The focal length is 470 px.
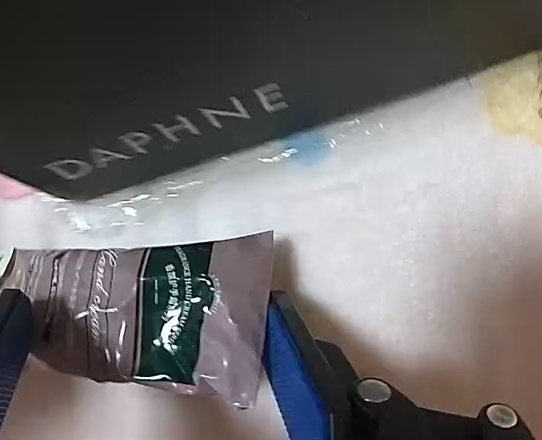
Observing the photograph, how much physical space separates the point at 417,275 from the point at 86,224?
0.258 feet

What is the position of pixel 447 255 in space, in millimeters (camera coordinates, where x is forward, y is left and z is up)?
(96, -39, -8)

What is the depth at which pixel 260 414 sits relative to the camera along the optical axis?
0.099 meters

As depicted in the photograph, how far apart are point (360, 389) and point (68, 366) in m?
0.065

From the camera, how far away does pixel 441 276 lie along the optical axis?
0.314 ft

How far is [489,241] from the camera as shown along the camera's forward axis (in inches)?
3.72

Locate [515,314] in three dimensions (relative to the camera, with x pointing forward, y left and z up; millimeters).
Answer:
(89, -53, -20)

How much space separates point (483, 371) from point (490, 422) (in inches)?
0.79

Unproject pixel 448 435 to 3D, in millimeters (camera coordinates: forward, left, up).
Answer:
(72, -33, -37)

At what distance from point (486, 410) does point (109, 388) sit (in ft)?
0.274

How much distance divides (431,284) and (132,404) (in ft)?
0.238

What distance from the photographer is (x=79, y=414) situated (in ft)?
0.341

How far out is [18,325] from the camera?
0.295ft

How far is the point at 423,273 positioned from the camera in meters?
0.097

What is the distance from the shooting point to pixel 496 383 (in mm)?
88

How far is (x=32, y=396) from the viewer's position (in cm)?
10.7

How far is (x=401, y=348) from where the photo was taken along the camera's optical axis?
9.5cm
